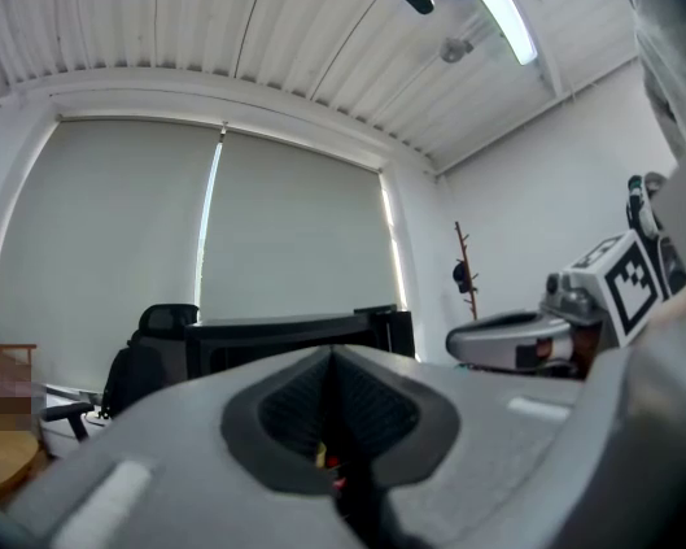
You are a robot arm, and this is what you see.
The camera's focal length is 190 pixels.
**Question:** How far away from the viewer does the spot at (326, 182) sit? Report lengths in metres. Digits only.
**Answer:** 1.63

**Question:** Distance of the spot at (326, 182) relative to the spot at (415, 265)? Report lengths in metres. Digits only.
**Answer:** 1.13

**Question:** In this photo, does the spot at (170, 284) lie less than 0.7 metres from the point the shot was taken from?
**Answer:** No.

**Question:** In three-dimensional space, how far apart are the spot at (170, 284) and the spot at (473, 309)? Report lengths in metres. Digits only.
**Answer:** 2.46

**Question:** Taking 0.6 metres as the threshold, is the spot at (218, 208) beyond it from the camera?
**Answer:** Yes.

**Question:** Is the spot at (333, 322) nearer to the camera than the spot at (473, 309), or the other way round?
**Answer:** spot at (333, 322)

